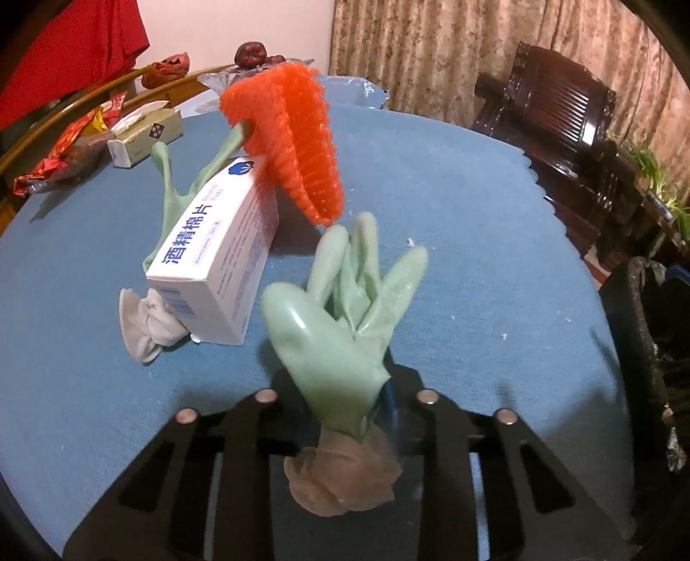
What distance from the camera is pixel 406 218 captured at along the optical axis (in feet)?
0.660

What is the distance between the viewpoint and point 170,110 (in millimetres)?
294

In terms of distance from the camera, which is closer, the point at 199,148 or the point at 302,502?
the point at 302,502

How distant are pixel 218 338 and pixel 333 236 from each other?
78 millimetres

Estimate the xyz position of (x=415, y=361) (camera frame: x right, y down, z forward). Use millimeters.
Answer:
(35, 40, 129)

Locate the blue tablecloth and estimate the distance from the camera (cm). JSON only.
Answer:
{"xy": [475, 259], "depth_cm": 17.8}

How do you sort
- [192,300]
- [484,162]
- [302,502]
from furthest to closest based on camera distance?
1. [484,162]
2. [192,300]
3. [302,502]

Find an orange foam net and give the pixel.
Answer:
(289, 143)

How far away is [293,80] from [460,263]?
0.506ft

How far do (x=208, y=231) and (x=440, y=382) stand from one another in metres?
0.132

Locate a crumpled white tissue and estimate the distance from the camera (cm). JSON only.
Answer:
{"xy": [147, 328], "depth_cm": 11.0}

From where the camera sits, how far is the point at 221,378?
118 millimetres

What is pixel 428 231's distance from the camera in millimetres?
192

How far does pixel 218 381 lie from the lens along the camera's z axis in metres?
0.117

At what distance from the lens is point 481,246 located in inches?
7.41

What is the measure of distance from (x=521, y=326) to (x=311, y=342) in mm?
140

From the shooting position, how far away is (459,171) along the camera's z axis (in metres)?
0.266

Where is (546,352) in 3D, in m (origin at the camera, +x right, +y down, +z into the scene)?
(0.129, 0.045, 0.132)

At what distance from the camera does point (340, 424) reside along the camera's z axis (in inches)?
3.23

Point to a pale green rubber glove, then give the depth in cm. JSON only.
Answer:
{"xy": [341, 311], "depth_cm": 10.8}

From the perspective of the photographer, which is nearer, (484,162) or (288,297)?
(288,297)

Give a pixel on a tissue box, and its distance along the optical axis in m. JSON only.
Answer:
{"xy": [142, 134], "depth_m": 0.262}
